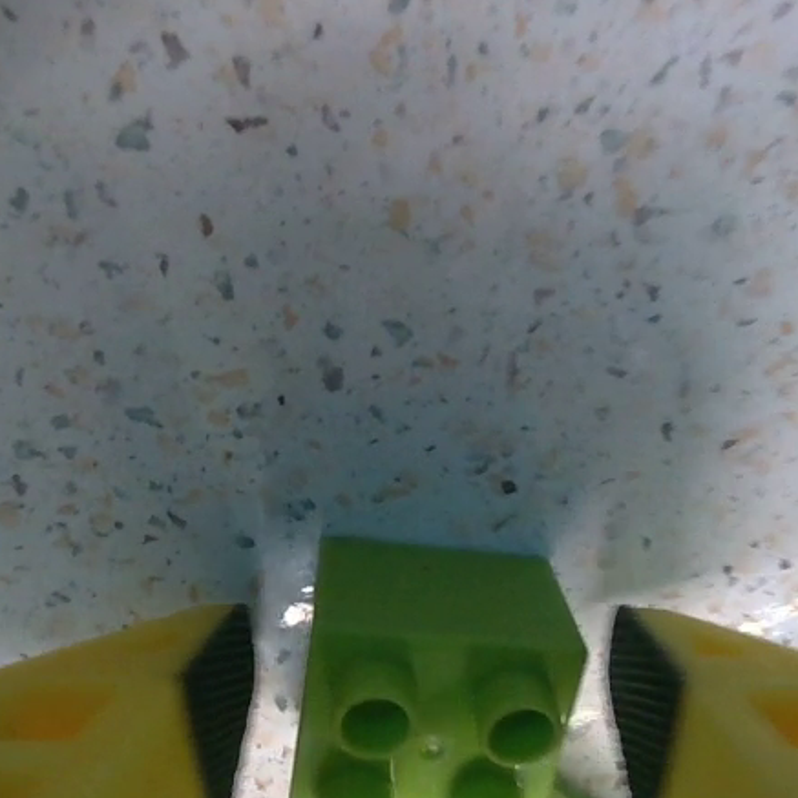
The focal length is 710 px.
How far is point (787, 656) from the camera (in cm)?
7.4
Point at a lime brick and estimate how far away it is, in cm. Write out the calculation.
Location: (431, 658)
Endpoints: (307, 678), (573, 705)
Size in pixels = √((573 − 307)² + (705 − 678)²) = 267 px
Real size ≈ 3.1 cm
Depth = focal length × real size / size in pixels = 710 × 3.1 / 267 = 8.2 cm
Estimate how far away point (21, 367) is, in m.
0.083
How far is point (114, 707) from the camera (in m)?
0.066
